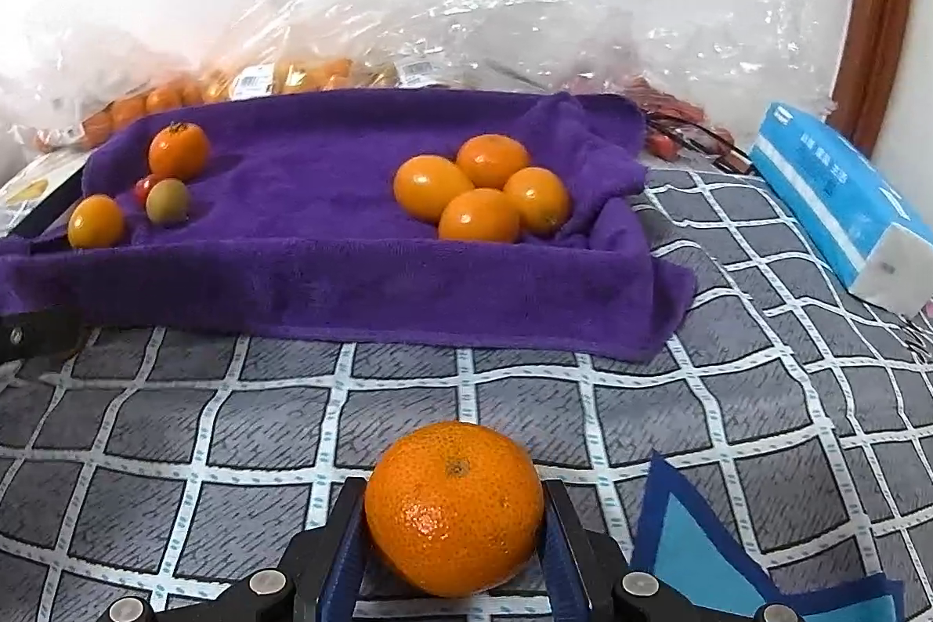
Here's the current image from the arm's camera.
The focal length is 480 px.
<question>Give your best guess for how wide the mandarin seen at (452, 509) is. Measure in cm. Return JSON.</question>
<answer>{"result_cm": 4.0}</answer>
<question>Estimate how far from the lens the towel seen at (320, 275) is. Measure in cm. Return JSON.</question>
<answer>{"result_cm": 15.8}</answer>
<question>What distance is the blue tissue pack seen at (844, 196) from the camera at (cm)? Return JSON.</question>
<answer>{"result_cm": 19.6}</answer>
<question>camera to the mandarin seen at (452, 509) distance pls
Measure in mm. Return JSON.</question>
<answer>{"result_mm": 96}</answer>
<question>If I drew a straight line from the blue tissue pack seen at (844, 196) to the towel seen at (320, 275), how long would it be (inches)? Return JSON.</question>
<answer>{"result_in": 11.0}</answer>
